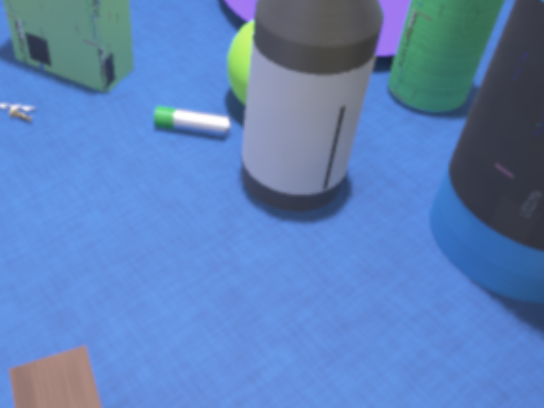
1. Please tell me the depth of the bottle located at (312,61) as seen from the camera. Measure in inches. Answer in JSON.
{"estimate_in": 11.8}
2. Determine whether the surface at (12,109) or the surface at (149,29) is closer to the camera. Answer in JSON.
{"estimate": "surface at (12,109)"}
3. How far back from the lens is the surface at (363,332) (inches)? Answer in JSON.
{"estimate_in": 13.2}
4. Check which of the surface at (306,195) and the surface at (264,29) is farther from the camera. Answer in JSON.
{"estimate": "surface at (306,195)"}
5. Camera distance of the surface at (344,117) (inches)? Answer in JSON.
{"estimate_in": 13.2}
6. Looking at this photo, what's the depth of the surface at (523,67) (inches)? Answer in JSON.
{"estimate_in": 11.0}
